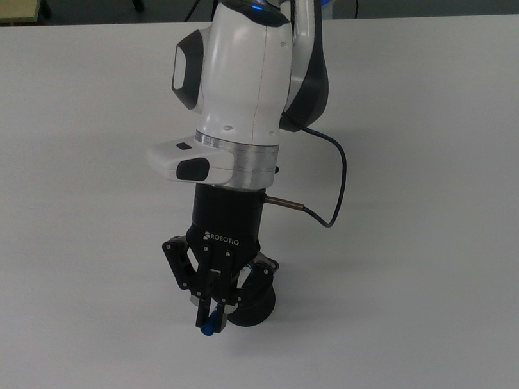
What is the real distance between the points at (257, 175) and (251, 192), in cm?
4.7
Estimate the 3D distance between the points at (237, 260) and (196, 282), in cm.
5.8
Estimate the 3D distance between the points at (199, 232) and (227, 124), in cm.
13.4
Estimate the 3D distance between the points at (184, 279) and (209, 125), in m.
0.18
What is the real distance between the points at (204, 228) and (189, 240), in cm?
4.4
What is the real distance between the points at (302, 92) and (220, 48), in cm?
13.6
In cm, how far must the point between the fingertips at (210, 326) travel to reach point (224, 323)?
2.3
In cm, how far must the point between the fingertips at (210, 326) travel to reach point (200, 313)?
2.4
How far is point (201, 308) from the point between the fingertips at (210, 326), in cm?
3.0
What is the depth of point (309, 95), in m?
0.67
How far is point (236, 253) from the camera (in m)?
0.63
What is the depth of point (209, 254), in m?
0.63
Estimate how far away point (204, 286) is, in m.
0.65
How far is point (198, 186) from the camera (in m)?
0.61
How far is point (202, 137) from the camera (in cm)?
58.0
